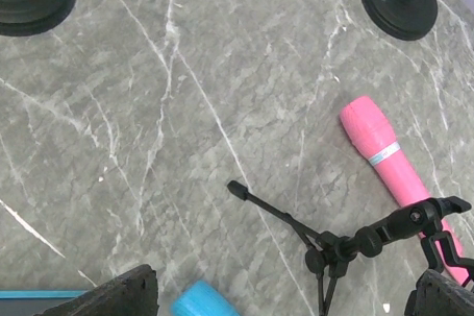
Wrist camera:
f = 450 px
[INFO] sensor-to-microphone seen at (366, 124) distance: 0.473 m.
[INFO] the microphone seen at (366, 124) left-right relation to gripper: Right.
